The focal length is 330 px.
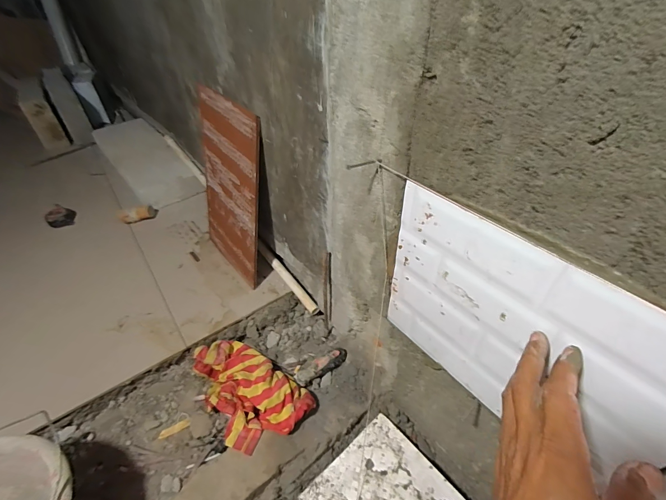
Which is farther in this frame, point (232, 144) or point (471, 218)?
point (232, 144)

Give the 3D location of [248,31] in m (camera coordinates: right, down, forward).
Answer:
(-0.123, -0.318, 0.486)

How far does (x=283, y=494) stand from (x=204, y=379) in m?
0.27

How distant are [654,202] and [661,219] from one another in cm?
1.3

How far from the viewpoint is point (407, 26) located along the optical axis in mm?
292

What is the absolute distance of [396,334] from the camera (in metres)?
0.56

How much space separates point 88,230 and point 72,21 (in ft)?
4.05

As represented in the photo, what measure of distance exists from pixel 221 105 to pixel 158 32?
33.2cm

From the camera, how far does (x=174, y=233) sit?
960mm

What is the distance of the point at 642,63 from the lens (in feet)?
0.63

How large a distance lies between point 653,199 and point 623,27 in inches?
4.17

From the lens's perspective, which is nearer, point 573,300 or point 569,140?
point 569,140

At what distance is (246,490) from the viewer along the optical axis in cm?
54.9

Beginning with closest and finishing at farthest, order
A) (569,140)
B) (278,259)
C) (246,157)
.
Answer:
1. (569,140)
2. (246,157)
3. (278,259)

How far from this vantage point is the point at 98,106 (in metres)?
1.51

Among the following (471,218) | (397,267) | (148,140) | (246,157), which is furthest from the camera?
(148,140)

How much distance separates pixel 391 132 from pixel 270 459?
566 millimetres

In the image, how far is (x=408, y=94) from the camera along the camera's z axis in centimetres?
32.2

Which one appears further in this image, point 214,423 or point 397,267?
point 214,423

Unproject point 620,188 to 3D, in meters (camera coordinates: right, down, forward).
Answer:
(0.194, -0.042, 0.225)

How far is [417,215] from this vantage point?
0.37m

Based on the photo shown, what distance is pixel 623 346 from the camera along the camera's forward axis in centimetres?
25.2

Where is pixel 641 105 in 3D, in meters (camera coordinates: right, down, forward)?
(0.185, -0.087, 0.200)
